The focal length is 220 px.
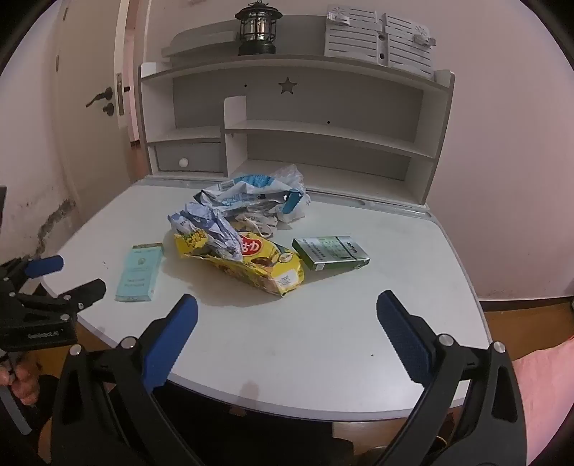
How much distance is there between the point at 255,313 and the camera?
9.38 inches

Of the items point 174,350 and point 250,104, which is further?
point 250,104

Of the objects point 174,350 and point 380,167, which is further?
point 380,167

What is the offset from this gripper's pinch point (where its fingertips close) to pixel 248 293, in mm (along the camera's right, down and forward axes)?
(-50, 34, 130)

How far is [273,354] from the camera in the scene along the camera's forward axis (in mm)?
200

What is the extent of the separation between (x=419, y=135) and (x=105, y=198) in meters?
1.204

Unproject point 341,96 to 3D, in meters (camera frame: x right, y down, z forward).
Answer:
(0.139, -0.360, 0.479)

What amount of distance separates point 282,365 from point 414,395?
14.4 centimetres

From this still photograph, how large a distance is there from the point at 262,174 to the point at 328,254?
34.0cm

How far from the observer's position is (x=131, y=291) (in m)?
0.229

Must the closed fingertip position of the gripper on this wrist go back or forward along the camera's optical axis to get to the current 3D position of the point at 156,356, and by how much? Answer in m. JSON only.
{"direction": "back", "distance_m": 0.067}

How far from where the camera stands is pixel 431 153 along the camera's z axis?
40.2cm

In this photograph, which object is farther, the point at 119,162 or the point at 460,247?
the point at 460,247

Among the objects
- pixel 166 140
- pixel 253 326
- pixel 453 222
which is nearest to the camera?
pixel 253 326

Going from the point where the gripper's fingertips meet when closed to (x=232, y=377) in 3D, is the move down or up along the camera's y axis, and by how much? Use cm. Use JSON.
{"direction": "down", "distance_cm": 10.0}

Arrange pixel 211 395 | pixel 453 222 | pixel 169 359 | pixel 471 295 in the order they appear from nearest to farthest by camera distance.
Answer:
pixel 169 359 < pixel 211 395 < pixel 471 295 < pixel 453 222

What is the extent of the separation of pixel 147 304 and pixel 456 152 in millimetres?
857

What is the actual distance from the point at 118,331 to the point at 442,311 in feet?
1.380

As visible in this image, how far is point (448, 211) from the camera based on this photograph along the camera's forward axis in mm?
644

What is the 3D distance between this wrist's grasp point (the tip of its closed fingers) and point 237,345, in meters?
0.121

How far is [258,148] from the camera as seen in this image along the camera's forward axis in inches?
23.88

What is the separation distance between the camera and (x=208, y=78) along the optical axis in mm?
489

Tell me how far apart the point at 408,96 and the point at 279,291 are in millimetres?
573

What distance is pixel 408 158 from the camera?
536 millimetres

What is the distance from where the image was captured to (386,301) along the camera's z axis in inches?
3.79

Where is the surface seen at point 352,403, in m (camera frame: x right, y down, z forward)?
(0.061, 0.158, 0.157)

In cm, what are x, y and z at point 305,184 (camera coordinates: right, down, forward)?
(4.1, -11.8, 50.5)
